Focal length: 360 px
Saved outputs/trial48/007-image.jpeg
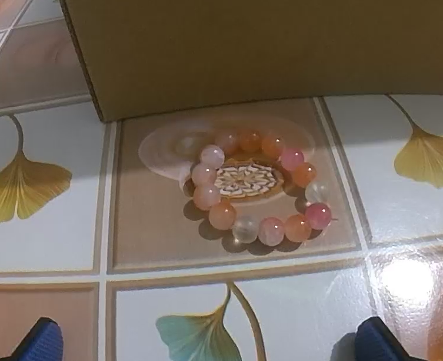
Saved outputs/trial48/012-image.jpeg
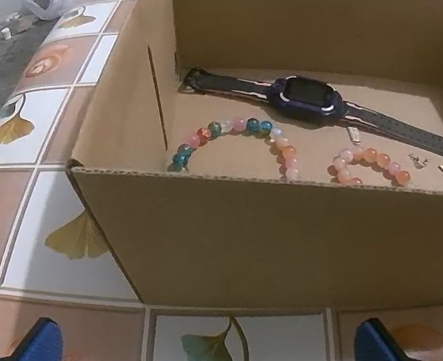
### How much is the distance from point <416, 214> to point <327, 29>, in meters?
About 0.222 m

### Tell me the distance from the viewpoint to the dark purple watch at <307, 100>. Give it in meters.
About 0.260 m

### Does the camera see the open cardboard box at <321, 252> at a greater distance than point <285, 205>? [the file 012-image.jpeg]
Yes

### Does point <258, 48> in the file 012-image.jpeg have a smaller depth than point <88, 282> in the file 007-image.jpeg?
No

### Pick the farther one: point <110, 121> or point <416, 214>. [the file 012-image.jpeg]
Point <110, 121>

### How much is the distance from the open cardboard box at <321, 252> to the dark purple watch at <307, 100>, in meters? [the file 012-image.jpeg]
About 0.162 m

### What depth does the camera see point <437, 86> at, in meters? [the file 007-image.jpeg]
About 0.175 m

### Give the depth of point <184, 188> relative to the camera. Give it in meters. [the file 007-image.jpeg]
About 0.141 m

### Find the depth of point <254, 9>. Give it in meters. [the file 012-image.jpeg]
About 0.264 m

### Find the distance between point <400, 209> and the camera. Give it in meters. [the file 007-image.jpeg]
About 0.137 m

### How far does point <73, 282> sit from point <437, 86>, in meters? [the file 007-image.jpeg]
About 0.205 m

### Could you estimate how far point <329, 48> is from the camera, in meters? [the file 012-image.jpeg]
About 0.287 m

